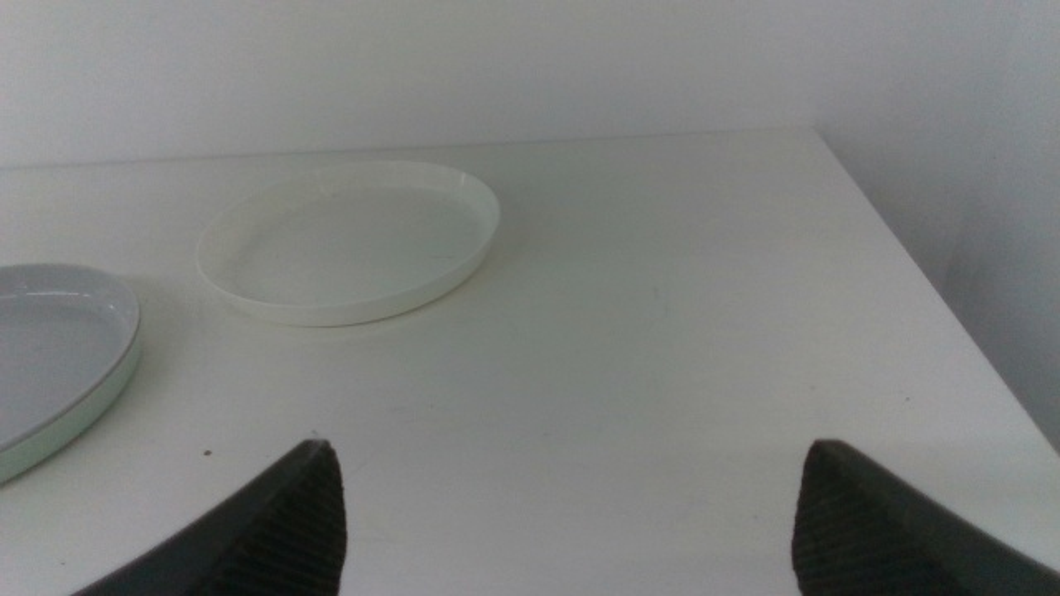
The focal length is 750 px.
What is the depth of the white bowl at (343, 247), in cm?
45.4
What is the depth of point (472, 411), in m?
0.35
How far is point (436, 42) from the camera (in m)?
0.57
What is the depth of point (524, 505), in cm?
30.5
